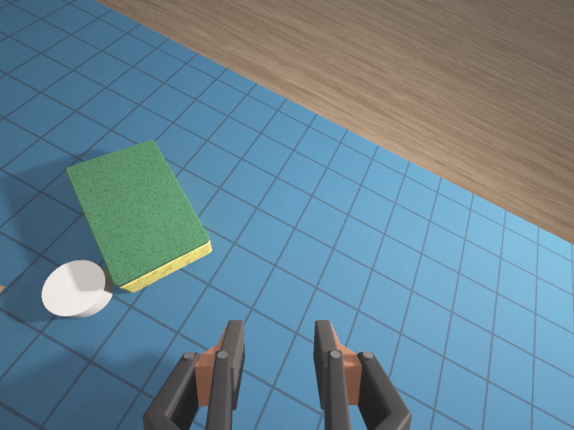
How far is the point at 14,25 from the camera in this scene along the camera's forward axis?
0.28 meters

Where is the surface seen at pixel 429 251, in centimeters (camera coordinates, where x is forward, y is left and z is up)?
(25.3, -13.2, -3.4)

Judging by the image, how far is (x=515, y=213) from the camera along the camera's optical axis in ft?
3.92

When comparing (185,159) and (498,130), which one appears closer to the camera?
(185,159)

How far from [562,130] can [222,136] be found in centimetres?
205.0

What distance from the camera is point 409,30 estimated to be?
1660mm

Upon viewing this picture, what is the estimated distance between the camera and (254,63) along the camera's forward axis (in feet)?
4.26

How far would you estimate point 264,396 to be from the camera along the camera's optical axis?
0.18 metres

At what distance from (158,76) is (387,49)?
64.26 inches

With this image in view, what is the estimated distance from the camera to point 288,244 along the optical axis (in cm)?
23.2

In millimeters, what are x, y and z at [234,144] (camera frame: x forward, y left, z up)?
(265, 51, 68)

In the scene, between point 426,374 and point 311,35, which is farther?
point 311,35

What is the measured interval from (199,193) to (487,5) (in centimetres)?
276.1

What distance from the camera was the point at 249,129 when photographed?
276mm

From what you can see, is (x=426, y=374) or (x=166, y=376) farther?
(x=426, y=374)

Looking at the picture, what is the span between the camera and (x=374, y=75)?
1.42m

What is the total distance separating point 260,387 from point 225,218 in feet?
0.42

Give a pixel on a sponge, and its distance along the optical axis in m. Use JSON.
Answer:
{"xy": [138, 215], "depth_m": 0.189}

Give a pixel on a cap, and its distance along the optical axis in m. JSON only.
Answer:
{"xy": [77, 289], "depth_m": 0.177}
